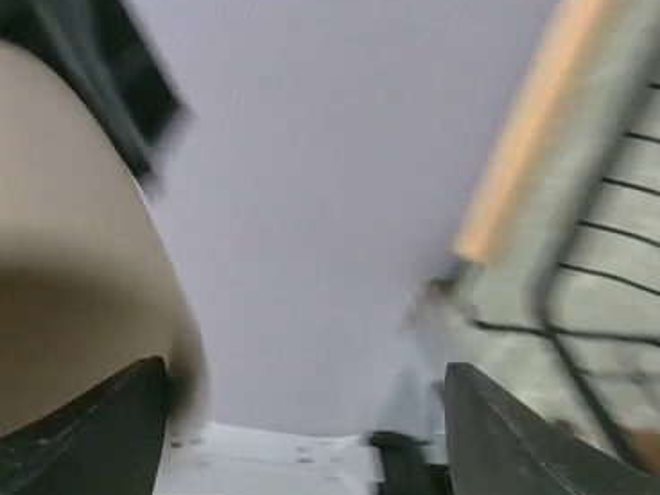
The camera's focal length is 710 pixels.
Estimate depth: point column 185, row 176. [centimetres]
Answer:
It's roughly 75.3 centimetres from the lens.
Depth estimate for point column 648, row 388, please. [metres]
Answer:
Depth: 0.508 metres.
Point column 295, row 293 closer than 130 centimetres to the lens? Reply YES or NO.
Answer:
YES
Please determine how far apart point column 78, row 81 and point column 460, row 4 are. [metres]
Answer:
My estimate is 0.591 metres.
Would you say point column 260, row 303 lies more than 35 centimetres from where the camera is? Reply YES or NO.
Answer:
YES
